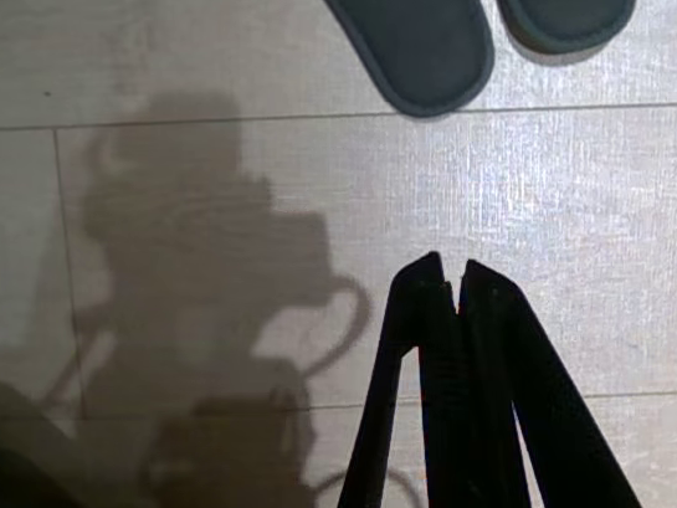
Input: Distance of the slippers at x=408, y=14 from the lens in inches?
Output: 19.8 inches
Input: dist the slippers at x=408, y=14 to pixel x=157, y=159 in inches?
Output: 7.3 inches
Input: Measure how far pixel x=136, y=164 and pixel x=542, y=44 are from each other. (in inches)
Output: 10.6 inches
